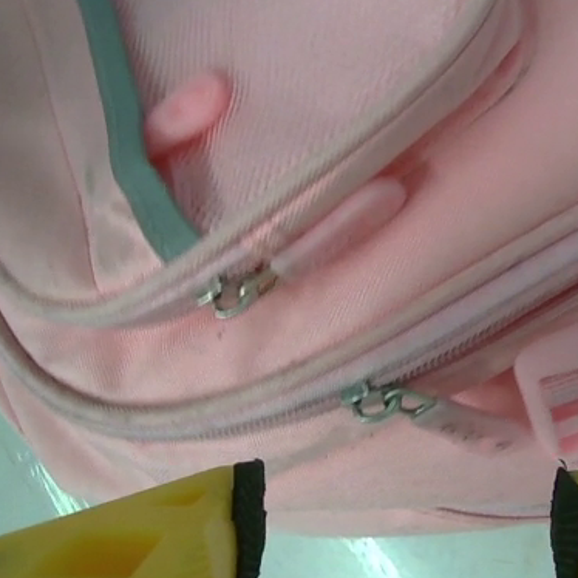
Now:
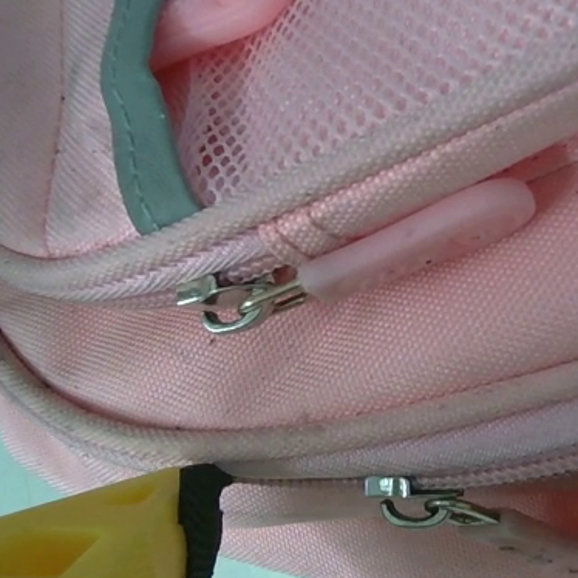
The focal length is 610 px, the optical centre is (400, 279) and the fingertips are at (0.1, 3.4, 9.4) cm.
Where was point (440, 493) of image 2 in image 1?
[388, 386]
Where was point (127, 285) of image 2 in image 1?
[162, 298]
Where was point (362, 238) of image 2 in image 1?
[305, 233]
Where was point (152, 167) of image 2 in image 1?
[164, 220]
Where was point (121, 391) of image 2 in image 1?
[160, 387]
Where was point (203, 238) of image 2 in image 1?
[208, 254]
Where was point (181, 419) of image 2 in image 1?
[208, 392]
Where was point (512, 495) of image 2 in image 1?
[445, 384]
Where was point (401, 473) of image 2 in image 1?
[361, 380]
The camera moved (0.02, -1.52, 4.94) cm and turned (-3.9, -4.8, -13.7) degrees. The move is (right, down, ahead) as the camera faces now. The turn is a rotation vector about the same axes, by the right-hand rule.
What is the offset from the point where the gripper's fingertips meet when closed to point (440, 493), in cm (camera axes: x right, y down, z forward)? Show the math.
In image 1: (388, 386)
Lens distortion: small
With the camera's turn undone = (388, 386) rotated by (3.9, 4.8, 13.7) degrees = (419, 344)
Disparity in y = 344 - 493 = -149 px
Pixels from centre = 344 - 279 = 65 px
Depth = (focal length * move down - pixels from centre * move ahead) / disparity = (610 * (-1.52) - 65 * 4.94) / (-149) = (-927.2 - 321.1) / (-149) = -1248.3 / (-149) = 8.4 cm
Right of the camera = (x - centre x) * depth / focal length = (440 - 400) * 8.4 / 610 = 0.6 cm
Down from the camera = (y - centre y) * depth / focal length = (493 - 279) * 8.4 / 610 = 2.9 cm
Offset = (right, down, depth) - fingertips = (0.6, 2.9, 8.4) - (0.1, 3.4, 9.4) = (0.5, -0.5, -1.0) cm
Between the fingers? yes
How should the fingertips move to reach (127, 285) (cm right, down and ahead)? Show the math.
In image 1: (162, 298)
Lens distortion: small
With the camera's turn undone = (162, 298) rotated by (3.9, 4.8, 13.7) degrees = (225, 207)
Disparity in x = 225 - 127 = 98 px
Pixels from centre = 225 - 400 = -175 px
Depth = (focal length * move right - pixels from centre * move ahead) / disparity = (610 * 0.02 - (-175) * 4.94) / 98 = (12.2 - (-864.5)) / 98 = 876.7 / 98 = 8.9 cm
Right of the camera = (x - centre x) * depth / focal length = (127 - 400) * 8.9 / 610 = -4.0 cm
Down from the camera = (y - centre y) * depth / focal length = (285 - 279) * 8.9 / 610 = 0.1 cm
Offset = (right, down, depth) - fingertips = (-4.0, 0.1, 8.9) - (0.1, 3.4, 9.4) = (-4.1, -3.3, -0.5) cm
Between the fingers? no
